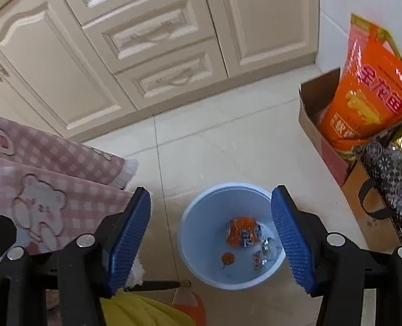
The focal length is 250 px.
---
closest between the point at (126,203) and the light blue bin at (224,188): the point at (126,203)
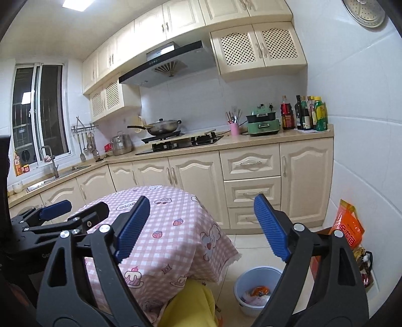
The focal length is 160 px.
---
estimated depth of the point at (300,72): 1.082m
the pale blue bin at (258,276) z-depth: 0.570m
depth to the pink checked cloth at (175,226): 0.365m
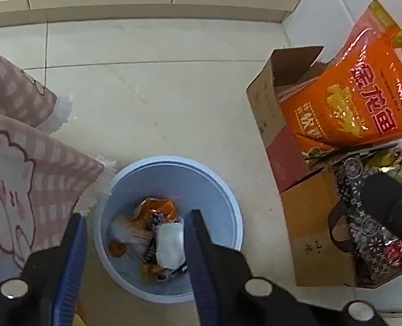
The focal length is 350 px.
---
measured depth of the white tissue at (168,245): 0.719m
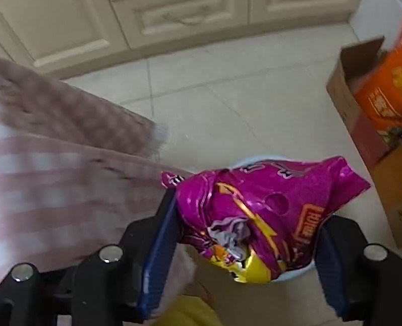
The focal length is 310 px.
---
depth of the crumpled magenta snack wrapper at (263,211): 0.095m
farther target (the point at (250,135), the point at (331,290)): the point at (250,135)
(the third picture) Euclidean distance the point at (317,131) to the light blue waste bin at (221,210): 0.340m
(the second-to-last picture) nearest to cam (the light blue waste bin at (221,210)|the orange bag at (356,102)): the light blue waste bin
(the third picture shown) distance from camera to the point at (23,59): 0.848m
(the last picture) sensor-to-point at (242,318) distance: 0.748m
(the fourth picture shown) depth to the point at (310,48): 0.990m
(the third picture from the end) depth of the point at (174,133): 1.489m
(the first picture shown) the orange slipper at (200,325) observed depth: 0.641m
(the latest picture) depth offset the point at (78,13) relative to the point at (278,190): 0.676m
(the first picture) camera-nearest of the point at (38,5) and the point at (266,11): the point at (38,5)
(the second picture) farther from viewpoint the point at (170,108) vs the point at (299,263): the point at (170,108)
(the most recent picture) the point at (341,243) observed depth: 0.083m
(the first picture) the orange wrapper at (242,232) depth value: 0.747m
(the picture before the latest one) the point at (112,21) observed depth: 0.957m
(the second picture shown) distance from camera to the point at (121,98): 1.517m
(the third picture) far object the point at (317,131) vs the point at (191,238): the point at (317,131)
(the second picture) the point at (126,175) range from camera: 1.381m
